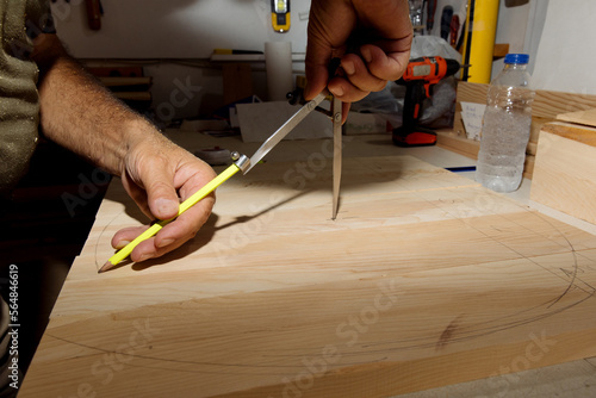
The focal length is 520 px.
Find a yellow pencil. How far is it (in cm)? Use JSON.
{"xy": [166, 222], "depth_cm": 50.2}
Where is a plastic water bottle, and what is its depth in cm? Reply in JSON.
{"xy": [506, 126], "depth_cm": 73.6}
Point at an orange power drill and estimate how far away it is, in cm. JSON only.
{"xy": [417, 94], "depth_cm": 94.5}
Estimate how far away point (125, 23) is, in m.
1.253
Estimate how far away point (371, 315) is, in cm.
41.3
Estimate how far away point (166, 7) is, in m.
1.258
